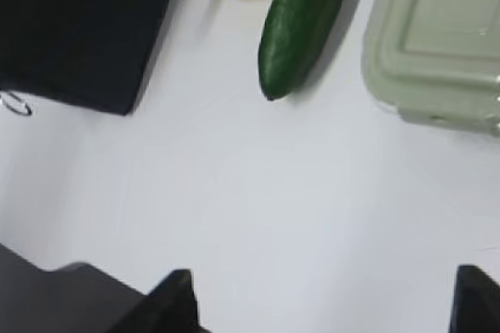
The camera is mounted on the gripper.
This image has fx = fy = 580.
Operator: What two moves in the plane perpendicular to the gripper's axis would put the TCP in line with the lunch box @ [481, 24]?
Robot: 3.0 in to the right; 1.2 in up
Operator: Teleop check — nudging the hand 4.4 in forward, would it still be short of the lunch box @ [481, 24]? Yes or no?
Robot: Yes
